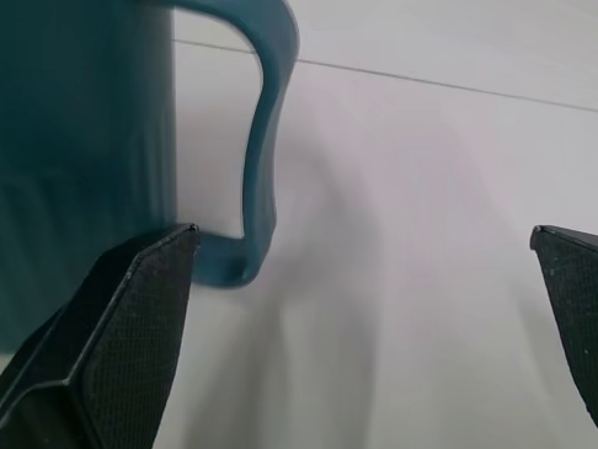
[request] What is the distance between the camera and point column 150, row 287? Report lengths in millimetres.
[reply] ~76 millimetres
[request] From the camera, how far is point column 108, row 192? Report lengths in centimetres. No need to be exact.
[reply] ~9 centimetres
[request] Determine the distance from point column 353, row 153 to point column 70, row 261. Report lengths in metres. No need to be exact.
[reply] ~0.12 metres
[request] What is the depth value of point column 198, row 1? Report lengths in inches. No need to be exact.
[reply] ~3 inches
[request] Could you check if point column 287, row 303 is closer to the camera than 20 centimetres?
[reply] Yes
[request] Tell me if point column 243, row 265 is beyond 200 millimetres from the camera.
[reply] No
